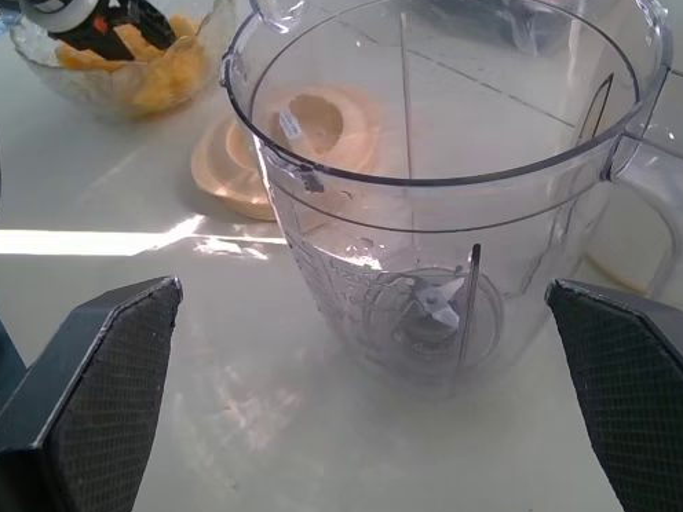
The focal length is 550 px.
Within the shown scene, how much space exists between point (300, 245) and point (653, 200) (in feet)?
0.329

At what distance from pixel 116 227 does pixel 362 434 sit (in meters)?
0.232

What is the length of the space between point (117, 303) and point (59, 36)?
1.161 feet

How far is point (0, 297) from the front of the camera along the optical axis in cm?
36.2

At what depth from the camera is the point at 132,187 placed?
1.334ft

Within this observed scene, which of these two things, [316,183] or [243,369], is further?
[243,369]

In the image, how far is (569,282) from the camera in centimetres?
9.8

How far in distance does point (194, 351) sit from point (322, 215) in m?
0.200

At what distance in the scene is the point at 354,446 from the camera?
0.898 ft

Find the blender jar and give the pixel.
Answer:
(434,189)

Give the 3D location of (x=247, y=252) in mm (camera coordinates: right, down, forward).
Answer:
(-62, -3, 357)

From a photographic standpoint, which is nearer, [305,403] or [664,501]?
[664,501]

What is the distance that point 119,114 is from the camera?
1.447 feet

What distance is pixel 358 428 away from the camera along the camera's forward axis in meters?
0.279

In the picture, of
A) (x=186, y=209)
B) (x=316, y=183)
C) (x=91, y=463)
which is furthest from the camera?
(x=186, y=209)

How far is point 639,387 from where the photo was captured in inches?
2.93

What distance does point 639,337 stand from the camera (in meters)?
0.074

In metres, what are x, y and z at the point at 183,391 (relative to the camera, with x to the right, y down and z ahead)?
(-0.089, 0.076, 0.305)
